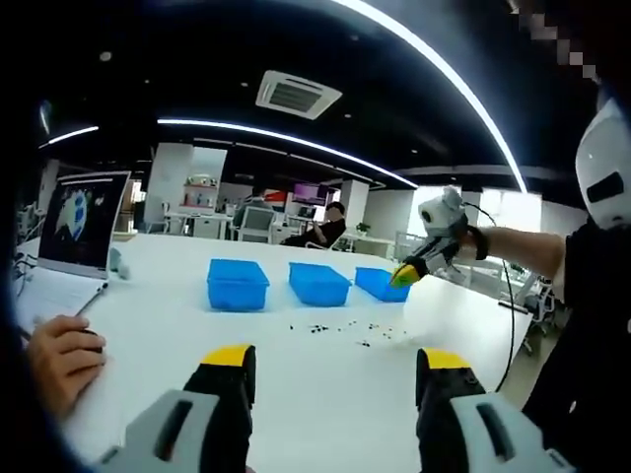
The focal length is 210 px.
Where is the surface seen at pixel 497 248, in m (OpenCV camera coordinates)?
(0.301, -0.010, 0.287)

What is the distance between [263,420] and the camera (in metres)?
0.140

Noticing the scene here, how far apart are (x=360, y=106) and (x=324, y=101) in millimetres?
508

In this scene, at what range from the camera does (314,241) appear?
2575 mm

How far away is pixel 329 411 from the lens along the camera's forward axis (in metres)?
0.169

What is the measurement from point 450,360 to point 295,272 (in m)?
0.458

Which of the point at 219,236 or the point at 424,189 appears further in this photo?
the point at 424,189

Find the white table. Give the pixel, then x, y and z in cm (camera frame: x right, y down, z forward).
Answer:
[325, 393], at (-0.6, 15.5, 19.5)

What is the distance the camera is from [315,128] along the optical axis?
310.2cm

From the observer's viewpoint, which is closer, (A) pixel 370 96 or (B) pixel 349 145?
(A) pixel 370 96

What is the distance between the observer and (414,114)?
6.985 ft

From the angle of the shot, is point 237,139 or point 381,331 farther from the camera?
point 237,139

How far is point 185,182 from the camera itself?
121.37 inches

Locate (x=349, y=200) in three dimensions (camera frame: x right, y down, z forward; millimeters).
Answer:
(460, -1325, 4978)

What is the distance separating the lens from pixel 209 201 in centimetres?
336.0

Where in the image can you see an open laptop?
(84, 223)

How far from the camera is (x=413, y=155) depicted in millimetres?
3430

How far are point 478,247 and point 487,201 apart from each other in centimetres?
469.5

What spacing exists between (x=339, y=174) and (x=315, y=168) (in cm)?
64.6
